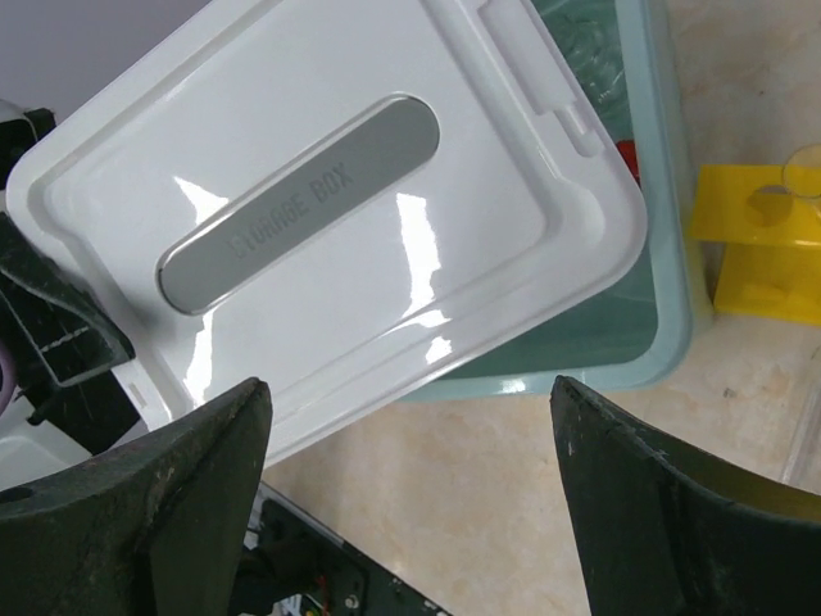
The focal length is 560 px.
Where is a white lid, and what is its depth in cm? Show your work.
Pixel: (332, 198)
Edge pixels: (112, 318), (560, 56)
Apparent span = sqrt((560 - 112)^2 + (318 - 56)^2) = 519 px
Real span ≈ 25.7 cm
Distance = focal length * real span / apparent span = 560 * 25.7 / 519 = 27.7 cm
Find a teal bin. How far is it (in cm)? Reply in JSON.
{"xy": [624, 362], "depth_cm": 25.7}
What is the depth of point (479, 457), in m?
0.492
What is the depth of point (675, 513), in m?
0.079
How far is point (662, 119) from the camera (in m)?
0.260
